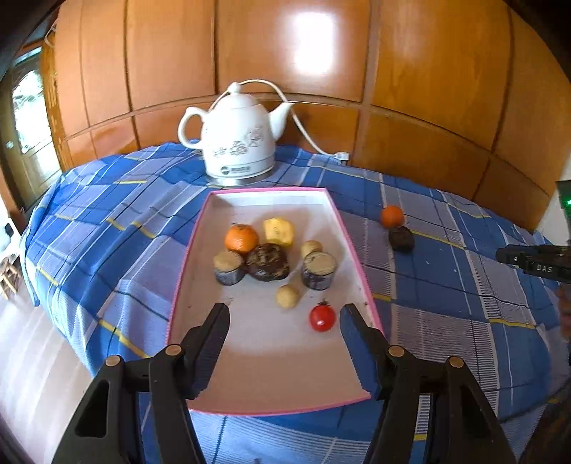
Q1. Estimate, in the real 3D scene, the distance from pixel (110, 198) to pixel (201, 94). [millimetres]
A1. 378

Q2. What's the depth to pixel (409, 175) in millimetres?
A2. 492

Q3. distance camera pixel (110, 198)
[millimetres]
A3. 397

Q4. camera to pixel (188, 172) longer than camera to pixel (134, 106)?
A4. no

